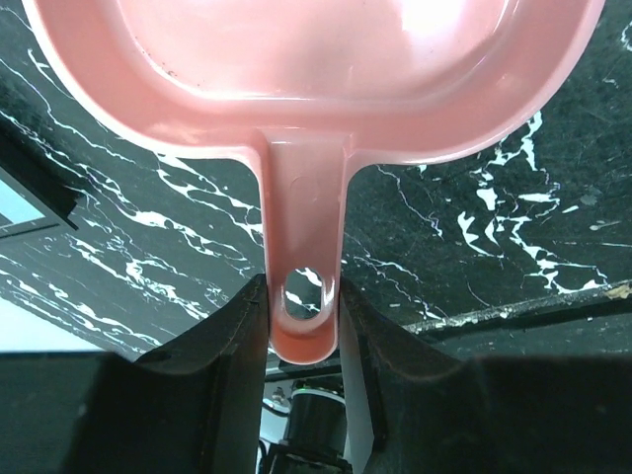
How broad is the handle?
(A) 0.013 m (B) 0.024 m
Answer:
(B)
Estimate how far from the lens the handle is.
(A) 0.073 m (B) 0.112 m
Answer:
(B)
